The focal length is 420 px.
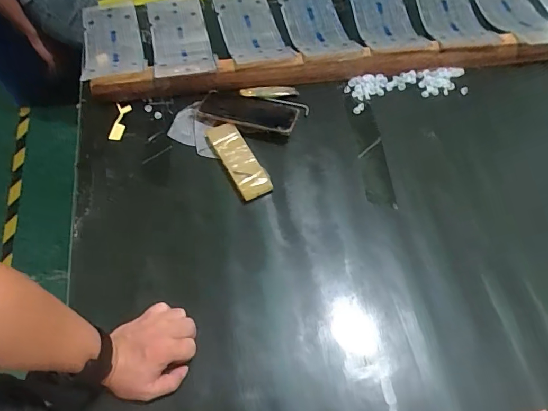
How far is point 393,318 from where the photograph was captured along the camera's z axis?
564 millimetres

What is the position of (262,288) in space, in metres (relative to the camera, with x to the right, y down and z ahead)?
(-0.015, 0.111, 0.562)

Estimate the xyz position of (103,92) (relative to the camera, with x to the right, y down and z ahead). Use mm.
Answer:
(-289, -191, 701)

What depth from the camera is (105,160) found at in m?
0.664

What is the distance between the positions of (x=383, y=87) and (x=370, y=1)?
21.5cm

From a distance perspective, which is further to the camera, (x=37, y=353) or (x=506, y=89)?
(x=506, y=89)

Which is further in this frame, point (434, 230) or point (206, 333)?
point (434, 230)

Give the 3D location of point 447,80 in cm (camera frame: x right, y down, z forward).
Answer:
(29.1, -21.0, 71.9)

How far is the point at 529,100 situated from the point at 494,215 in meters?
0.209

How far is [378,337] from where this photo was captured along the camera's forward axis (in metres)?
0.546

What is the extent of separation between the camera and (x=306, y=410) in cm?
50.0

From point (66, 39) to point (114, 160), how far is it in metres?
0.703

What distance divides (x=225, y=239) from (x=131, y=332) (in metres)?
0.174

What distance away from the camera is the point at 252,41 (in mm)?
759

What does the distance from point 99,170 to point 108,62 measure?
0.234 metres

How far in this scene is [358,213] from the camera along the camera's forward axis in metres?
0.615

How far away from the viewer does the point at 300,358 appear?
1.721 ft

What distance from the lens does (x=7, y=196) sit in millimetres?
1476

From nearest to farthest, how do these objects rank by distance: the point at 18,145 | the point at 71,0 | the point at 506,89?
the point at 506,89 → the point at 71,0 → the point at 18,145

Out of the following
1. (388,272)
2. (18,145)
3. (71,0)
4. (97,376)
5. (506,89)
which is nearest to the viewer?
(97,376)

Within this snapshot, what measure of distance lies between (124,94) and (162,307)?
381mm

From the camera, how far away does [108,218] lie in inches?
24.12

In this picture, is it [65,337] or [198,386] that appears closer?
[65,337]
